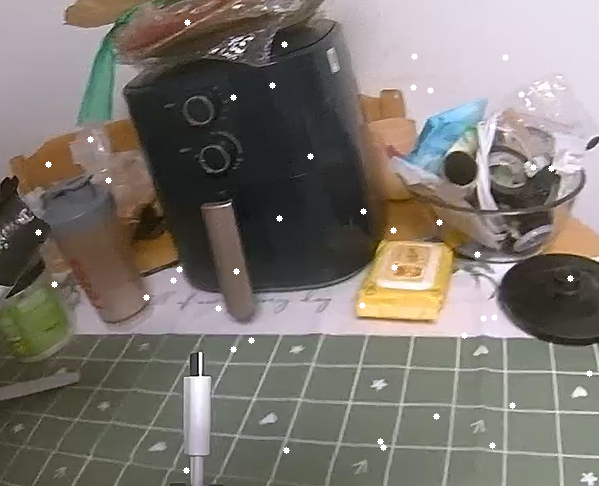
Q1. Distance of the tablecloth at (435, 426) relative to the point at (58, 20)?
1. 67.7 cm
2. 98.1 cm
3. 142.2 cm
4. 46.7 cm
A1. 2.

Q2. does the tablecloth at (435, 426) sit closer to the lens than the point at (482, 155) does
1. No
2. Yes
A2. 2.

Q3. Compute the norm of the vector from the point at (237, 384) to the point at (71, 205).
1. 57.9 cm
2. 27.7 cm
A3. 2.

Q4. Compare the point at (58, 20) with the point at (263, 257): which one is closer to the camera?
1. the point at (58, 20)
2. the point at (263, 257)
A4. 2.

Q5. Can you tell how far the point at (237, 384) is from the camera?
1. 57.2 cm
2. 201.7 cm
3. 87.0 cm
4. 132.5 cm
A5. 1.

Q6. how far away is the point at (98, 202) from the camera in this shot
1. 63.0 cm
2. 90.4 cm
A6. 1.

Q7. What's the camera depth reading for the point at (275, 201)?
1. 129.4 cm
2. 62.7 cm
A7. 2.

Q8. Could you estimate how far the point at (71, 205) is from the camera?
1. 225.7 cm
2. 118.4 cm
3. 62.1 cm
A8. 3.

